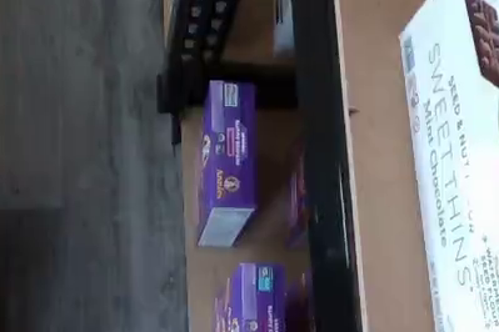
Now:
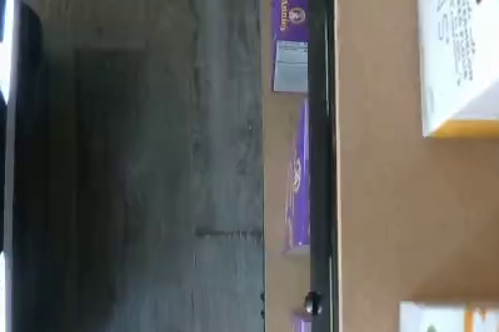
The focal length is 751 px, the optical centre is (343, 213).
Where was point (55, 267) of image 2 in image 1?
out of view
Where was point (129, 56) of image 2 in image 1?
[47, 214]
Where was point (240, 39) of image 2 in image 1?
[160, 194]
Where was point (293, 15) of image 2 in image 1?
[228, 184]
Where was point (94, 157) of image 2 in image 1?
[9, 318]
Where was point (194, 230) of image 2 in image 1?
out of view
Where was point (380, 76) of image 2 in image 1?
[400, 305]
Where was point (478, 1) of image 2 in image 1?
out of view
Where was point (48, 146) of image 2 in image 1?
out of view
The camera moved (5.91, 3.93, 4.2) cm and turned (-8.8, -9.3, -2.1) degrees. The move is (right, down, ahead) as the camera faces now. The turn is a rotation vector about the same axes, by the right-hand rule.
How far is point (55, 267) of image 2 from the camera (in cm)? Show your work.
In image 1: out of view, so can't triangulate
Depth: about 93.8 cm
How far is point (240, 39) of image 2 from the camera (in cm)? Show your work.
In image 1: (160, 194)
Lens distortion: small
With the camera's turn undone = (160, 194) rotated by (8.8, 9.3, 2.1) degrees = (286, 75)
Shift in x = 286 - 240 = 46 px
Pixels from centre = 286 - 343 = -57 px
Depth = (focal length * move right - pixels from centre * move ahead) / shift = (751 * 5.91 - (-57) * 4.2) / 46 = (4438.41 - (-239.4)) / 46 = 4677.81 / 46 = 101.7 cm
